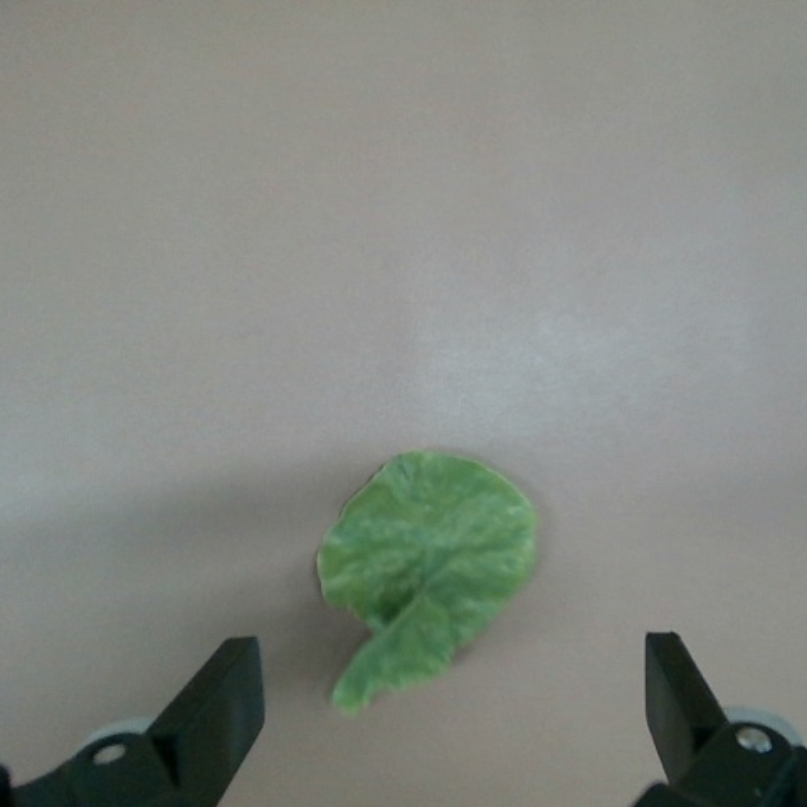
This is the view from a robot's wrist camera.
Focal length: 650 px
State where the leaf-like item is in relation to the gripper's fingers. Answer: The leaf-like item is on the surface, ahead of and between the two black gripper fingers.
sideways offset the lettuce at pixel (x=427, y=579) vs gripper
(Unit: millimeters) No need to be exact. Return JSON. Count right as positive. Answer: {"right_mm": -26}
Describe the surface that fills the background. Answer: A plain, smooth, greyish-beige surface
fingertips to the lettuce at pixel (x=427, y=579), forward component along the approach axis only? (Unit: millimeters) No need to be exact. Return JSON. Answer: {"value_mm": 187}
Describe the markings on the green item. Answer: Mottled lighter and darker green patches
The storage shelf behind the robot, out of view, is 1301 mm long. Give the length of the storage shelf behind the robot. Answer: 1301 mm
